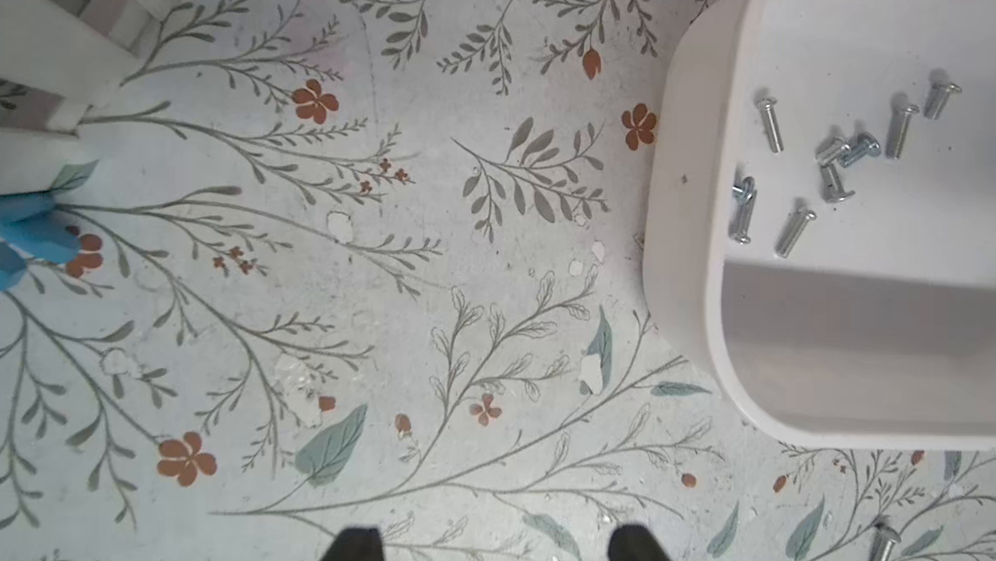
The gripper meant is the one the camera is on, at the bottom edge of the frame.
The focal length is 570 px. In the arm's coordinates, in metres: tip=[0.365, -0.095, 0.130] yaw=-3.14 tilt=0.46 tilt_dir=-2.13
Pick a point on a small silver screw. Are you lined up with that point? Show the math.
Small silver screw: pixel (765, 104)
Spot straight below the gripper: (422, 350)
Offset right in the picture ≈ 0.144 m
Offset up in the picture ≈ 0.091 m
Picture right, in the arm's axes = (cos(yaw), sin(yaw)) = (cos(-3.14), sin(-3.14)) = (-1.000, -0.002)
Picture up, in the arm's axes = (-sin(yaw), cos(yaw)) = (0.002, -1.000)
Move = offset right × picture right + offset up × picture up = 0.144 × (-1.000, -0.002) + 0.091 × (0.002, -1.000) = (-0.144, -0.091) m
Target = tip + move = (0.365, -0.095) + (-0.144, -0.091) = (0.221, -0.186) m
Length of the move = √((-0.144)² + (-0.091)²) = 0.170 m
Lined up (within 0.02 m)? 0.170 ≥ 0.02, so no
